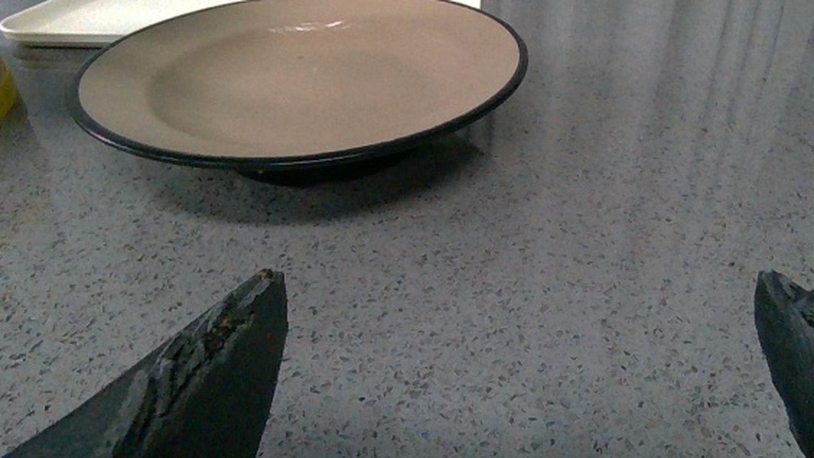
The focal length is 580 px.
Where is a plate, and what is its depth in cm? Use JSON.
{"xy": [280, 83], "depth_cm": 34.2}
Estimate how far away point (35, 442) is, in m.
0.061
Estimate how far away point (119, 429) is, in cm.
6.3
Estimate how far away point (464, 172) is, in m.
0.288
